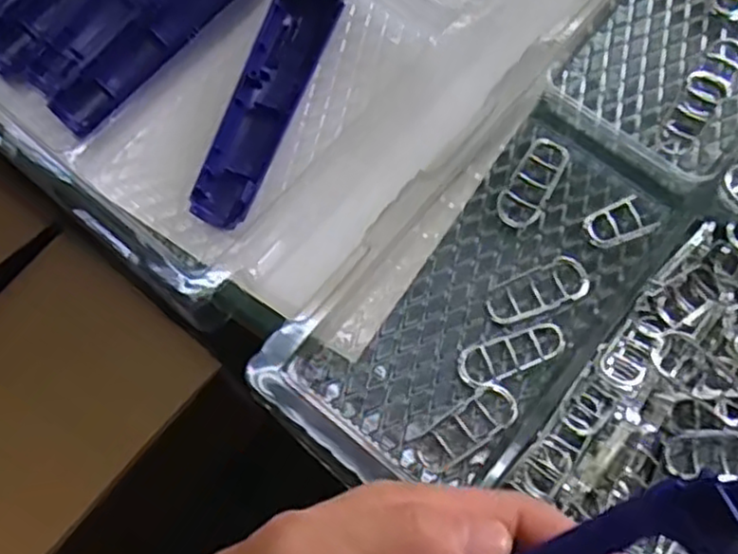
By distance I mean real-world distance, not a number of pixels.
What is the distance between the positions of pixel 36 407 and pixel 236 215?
0.861 feet

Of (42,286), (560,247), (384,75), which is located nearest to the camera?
(560,247)

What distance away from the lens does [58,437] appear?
0.526 m

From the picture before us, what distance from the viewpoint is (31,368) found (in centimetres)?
51.7

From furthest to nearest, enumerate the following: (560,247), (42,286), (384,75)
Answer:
(42,286), (384,75), (560,247)

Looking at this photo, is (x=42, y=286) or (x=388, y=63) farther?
(x=42, y=286)

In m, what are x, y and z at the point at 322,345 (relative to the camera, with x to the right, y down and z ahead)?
(-0.023, 0.034, 0.350)

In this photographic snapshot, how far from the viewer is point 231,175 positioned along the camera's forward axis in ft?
1.263

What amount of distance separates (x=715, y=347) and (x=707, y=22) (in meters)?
0.193

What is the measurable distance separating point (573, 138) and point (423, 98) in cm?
8.6

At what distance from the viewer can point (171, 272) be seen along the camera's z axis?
34.8cm

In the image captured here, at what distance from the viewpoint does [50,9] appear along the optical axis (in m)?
0.423

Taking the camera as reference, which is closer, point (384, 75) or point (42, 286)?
point (384, 75)

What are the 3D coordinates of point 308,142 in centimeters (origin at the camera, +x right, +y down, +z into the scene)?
(-3.3, -7.4, 39.5)

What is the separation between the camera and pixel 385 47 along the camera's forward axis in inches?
16.15

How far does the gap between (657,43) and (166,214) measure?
29.2 cm

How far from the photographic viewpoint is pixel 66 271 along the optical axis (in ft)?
1.703

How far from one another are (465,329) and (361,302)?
53 millimetres

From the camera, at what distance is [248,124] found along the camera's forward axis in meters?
0.390

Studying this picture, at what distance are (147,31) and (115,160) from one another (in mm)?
79

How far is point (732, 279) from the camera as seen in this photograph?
35.0 centimetres

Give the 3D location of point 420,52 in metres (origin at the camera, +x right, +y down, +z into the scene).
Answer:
(0.030, -0.128, 0.408)
